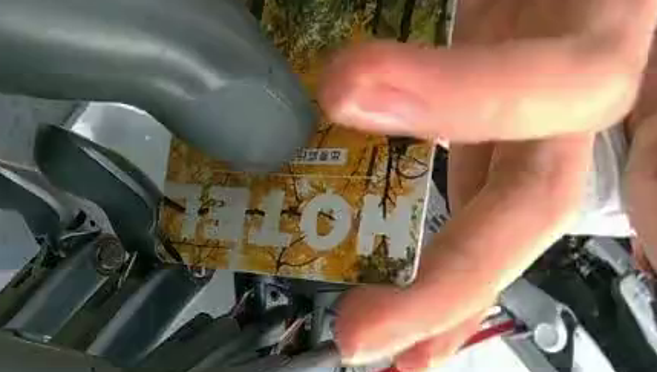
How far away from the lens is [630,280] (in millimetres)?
1859

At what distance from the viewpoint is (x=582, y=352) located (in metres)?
1.678

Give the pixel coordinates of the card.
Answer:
(360, 3)

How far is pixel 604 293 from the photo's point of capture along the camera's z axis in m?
1.860

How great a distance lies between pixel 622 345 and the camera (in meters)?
1.738
